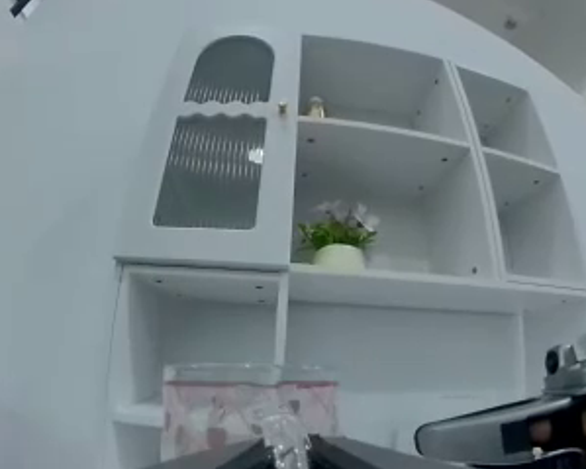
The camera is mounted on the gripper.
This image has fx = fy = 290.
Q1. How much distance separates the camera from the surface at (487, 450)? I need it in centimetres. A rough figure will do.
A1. 13 centimeters

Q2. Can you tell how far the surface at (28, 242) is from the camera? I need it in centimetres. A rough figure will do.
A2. 70 centimeters

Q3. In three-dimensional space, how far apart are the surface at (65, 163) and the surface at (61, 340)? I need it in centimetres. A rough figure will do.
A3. 55 centimeters

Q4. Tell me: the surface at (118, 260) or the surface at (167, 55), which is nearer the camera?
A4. the surface at (118, 260)

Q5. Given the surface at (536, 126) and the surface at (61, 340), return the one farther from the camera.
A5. the surface at (536, 126)

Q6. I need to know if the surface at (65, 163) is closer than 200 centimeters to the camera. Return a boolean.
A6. true

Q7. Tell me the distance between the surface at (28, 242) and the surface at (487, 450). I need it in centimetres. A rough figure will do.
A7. 107 centimeters

